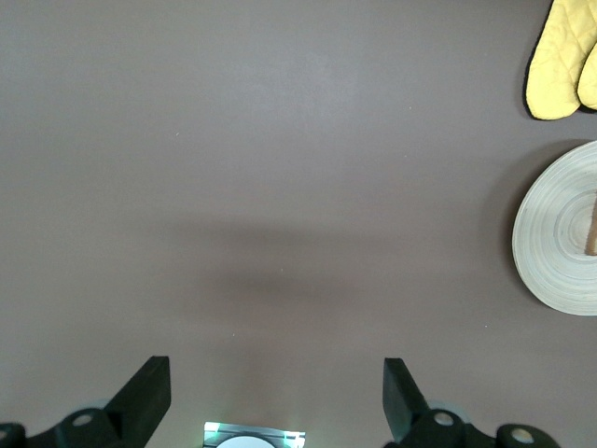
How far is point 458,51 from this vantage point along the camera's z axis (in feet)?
1.81

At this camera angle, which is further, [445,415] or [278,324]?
[278,324]

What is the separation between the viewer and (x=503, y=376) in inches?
26.80

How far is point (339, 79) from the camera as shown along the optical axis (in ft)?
1.84

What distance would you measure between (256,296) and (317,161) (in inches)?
10.16

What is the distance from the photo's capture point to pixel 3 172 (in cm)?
58.7

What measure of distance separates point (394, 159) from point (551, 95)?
0.26 meters

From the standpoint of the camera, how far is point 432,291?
0.64 metres

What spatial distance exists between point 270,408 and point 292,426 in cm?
5.8

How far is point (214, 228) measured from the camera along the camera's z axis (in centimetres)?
61.1

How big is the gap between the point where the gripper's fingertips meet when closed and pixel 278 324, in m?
0.50

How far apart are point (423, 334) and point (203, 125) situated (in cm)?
52.9

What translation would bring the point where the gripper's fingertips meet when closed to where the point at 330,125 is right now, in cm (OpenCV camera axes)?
(5.7, -22.5, 41.1)

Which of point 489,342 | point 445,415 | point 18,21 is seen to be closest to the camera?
point 445,415

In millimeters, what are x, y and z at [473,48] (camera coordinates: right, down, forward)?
(265, -277, 552)

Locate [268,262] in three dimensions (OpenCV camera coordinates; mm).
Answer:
(-57, 60, 625)

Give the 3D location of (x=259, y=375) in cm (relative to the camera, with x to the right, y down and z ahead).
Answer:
(-7.8, 27.7, 67.5)

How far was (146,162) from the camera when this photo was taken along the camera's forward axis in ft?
1.92

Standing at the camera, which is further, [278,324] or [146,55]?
[278,324]

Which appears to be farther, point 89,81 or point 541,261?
point 541,261

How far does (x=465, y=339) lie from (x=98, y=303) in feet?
2.20

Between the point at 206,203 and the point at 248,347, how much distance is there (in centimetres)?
27.5

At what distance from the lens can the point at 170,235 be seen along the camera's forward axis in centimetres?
61.3

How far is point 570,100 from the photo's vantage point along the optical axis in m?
0.55

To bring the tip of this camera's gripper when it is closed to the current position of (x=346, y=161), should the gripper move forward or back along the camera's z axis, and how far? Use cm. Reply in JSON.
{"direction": "forward", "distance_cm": 42.4}

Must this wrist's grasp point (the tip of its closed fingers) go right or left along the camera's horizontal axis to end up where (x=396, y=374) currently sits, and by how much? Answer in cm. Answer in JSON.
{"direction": "right", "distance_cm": 4.5}

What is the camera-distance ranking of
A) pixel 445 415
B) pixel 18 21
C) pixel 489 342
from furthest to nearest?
pixel 489 342, pixel 18 21, pixel 445 415
